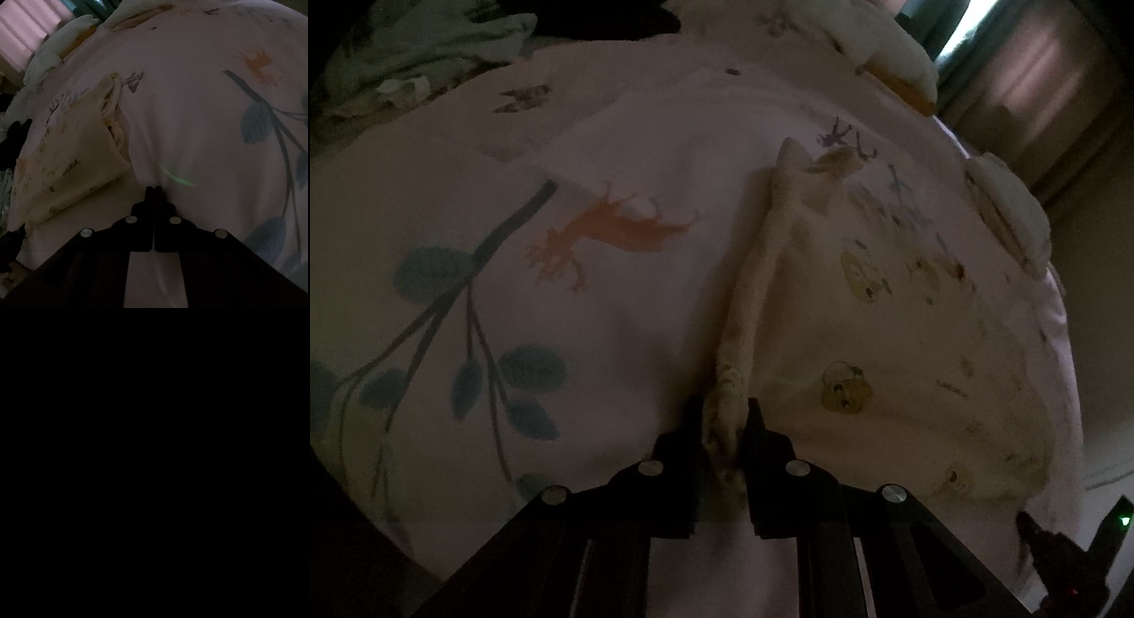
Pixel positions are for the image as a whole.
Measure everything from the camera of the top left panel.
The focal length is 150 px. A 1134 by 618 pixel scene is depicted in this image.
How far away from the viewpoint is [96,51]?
441 mm

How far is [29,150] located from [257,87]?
626 mm

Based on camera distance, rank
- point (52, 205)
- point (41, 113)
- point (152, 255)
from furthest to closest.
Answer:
point (41, 113)
point (52, 205)
point (152, 255)

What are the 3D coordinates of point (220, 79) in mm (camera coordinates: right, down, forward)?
(71, -81, 134)

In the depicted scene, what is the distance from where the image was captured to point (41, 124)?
427 millimetres

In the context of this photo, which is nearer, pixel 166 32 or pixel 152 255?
pixel 152 255

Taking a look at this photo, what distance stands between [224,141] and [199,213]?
59 mm

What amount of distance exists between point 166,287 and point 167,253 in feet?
0.104

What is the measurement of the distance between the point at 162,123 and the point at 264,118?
0.097 metres

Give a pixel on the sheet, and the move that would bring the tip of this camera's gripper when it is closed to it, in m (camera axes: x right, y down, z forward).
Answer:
(205, 119), offset (0.044, -0.073, -0.002)

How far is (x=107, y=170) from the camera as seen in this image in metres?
0.144

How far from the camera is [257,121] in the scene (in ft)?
0.329

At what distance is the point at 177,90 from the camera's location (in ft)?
0.512

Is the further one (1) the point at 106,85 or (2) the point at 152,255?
(1) the point at 106,85

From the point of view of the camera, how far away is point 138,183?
13.3 centimetres

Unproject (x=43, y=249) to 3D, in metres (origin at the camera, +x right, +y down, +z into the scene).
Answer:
(-0.196, 0.166, 0.165)

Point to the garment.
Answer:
(79,161)

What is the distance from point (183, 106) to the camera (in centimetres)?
14.2

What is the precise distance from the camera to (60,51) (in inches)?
20.15
